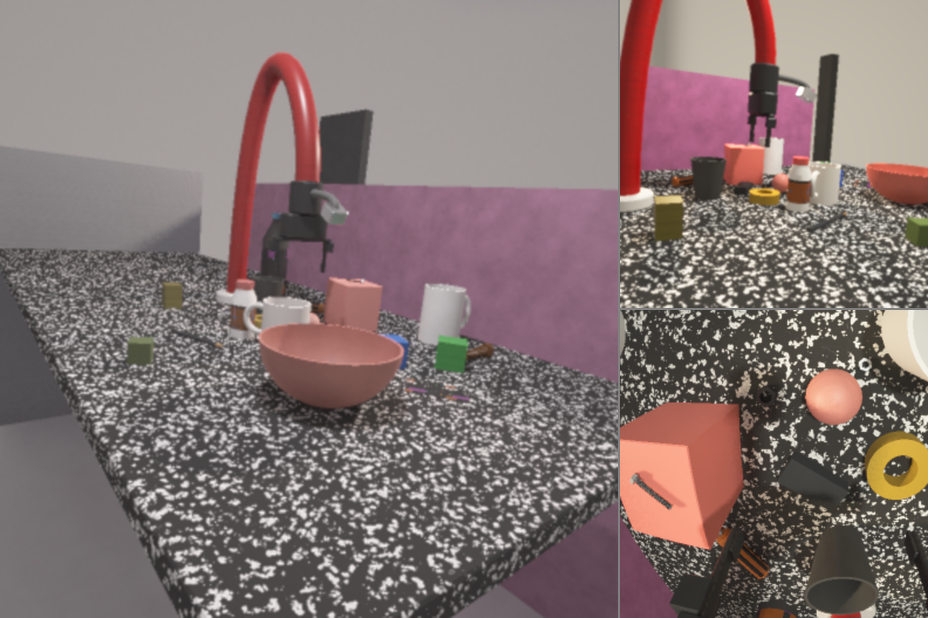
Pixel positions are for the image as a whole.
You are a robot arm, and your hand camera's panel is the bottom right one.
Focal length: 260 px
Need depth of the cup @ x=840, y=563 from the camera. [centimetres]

Roughly 21 centimetres.

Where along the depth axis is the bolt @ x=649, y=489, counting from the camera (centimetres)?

Roughly 17 centimetres.

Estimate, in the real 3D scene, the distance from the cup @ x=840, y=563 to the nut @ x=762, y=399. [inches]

Roughly 6 inches.

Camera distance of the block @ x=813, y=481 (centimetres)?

Roughly 23 centimetres.

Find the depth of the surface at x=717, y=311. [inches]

Roughly 8 inches.

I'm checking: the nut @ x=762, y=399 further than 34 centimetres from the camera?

No.

